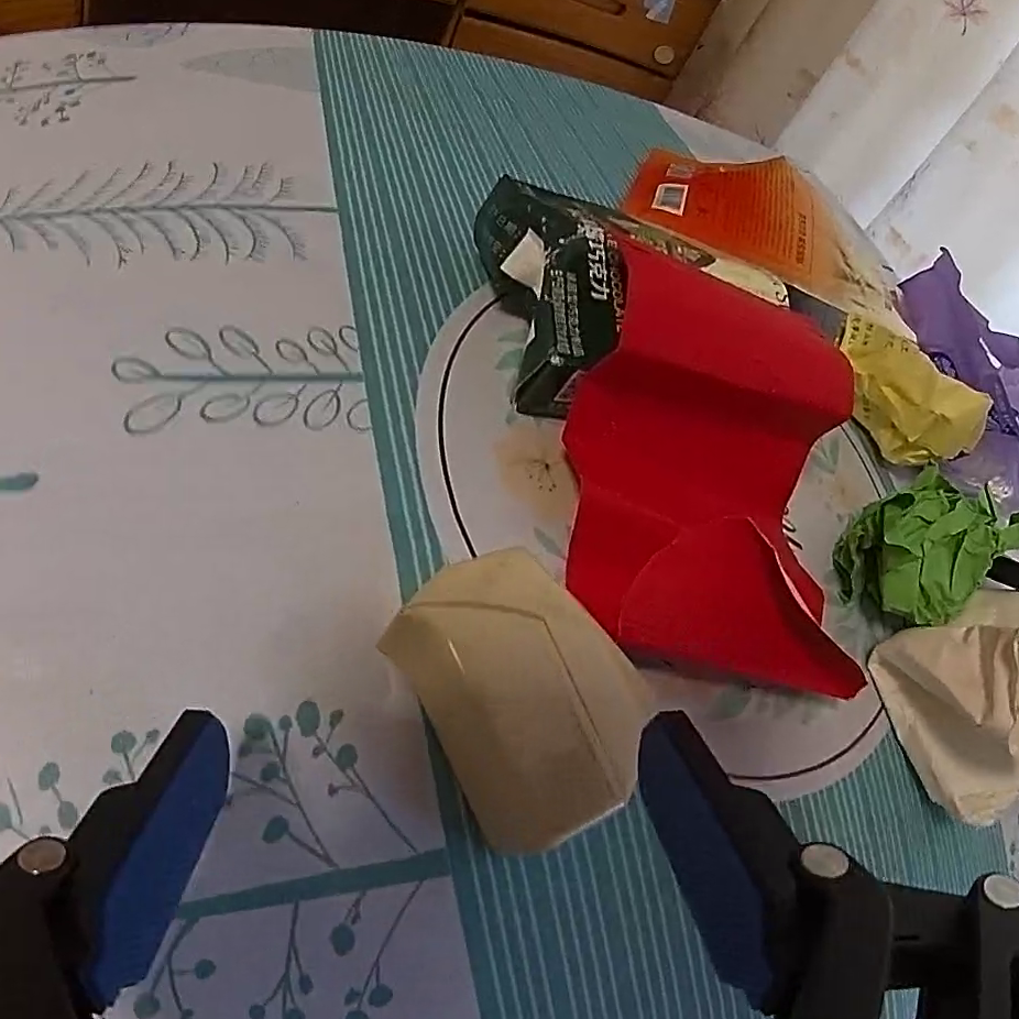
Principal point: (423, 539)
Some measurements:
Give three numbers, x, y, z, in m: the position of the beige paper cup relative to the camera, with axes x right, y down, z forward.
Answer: [0.016, 0.026, 0.118]
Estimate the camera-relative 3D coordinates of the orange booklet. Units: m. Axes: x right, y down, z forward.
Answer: [0.133, -0.144, 0.244]
